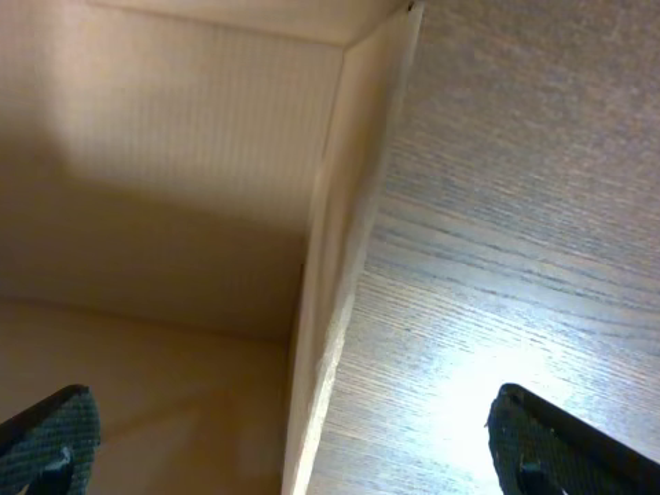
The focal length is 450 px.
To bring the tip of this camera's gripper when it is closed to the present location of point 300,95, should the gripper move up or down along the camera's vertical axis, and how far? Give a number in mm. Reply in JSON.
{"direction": "up", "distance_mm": 92}

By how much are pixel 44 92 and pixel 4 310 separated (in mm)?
101

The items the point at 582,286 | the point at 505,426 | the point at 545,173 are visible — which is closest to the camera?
the point at 505,426

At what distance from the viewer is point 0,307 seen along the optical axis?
19.4 cm

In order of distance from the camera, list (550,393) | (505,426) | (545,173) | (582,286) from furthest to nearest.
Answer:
1. (550,393)
2. (582,286)
3. (545,173)
4. (505,426)

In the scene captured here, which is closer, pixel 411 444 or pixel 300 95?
pixel 300 95

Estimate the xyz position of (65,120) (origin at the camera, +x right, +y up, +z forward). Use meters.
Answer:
(-0.105, 0.051, 0.170)

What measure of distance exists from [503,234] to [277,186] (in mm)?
98

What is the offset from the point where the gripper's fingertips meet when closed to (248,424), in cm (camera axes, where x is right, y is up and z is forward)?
(-2.5, -3.6, 7.9)

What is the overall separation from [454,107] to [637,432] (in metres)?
0.199

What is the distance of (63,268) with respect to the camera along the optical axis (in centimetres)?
19.5

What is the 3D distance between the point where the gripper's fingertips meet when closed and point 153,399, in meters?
0.105

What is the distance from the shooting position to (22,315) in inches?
7.62

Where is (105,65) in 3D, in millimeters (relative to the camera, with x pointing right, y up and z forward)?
(-85, 69, 162)

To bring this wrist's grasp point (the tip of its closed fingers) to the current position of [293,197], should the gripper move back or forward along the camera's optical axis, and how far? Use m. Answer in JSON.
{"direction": "forward", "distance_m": 0.090}

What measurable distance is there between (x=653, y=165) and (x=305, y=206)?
0.457ft

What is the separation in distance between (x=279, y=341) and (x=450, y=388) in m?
0.089

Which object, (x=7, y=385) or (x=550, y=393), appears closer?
(x=7, y=385)

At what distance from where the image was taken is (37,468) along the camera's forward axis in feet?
0.235

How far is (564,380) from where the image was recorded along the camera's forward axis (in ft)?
0.741

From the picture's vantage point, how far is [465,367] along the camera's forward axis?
0.727 feet

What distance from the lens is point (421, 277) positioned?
20.1 cm

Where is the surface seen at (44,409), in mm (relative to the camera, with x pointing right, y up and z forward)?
(-51, -29, 76)

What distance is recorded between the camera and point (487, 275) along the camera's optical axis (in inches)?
7.94

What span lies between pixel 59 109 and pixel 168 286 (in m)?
0.085

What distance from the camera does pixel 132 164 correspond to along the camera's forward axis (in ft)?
0.582
